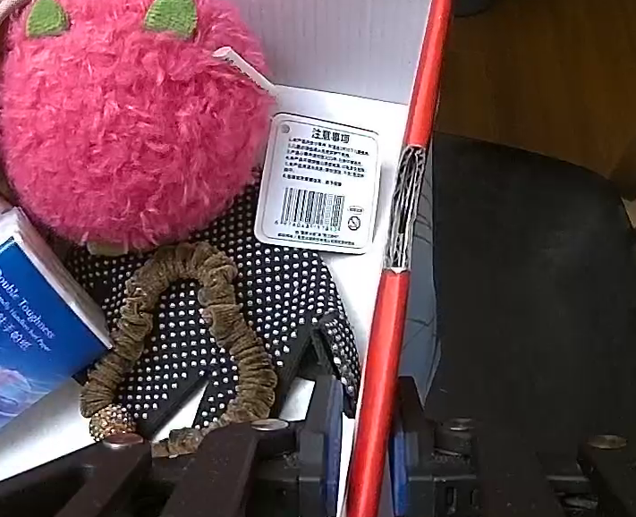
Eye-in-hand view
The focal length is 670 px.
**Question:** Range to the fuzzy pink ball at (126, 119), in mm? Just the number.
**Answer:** 172

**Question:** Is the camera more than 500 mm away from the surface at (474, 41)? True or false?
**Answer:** True.

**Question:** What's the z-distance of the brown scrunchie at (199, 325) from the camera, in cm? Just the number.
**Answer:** 21.1

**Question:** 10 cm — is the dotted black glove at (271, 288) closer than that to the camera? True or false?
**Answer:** False.

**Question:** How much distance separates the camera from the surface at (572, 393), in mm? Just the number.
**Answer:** 521

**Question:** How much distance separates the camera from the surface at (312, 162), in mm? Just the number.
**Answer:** 221

